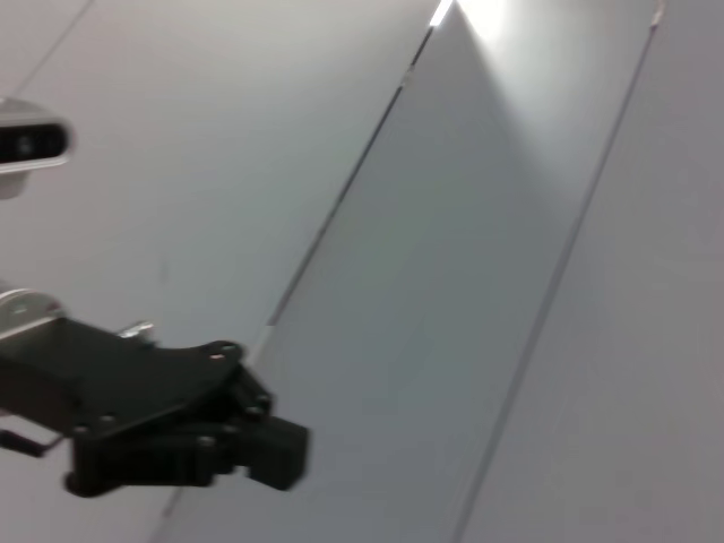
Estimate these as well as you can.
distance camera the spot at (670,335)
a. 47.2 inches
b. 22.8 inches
b. 22.8 inches
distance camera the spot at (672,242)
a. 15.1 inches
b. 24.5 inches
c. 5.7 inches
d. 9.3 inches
b. 24.5 inches
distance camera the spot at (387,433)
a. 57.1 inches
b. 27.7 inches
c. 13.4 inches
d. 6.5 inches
b. 27.7 inches
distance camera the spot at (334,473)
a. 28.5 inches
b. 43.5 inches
a. 28.5 inches
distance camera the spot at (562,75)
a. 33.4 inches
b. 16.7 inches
a. 33.4 inches
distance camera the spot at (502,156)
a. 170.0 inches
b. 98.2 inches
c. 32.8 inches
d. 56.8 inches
c. 32.8 inches
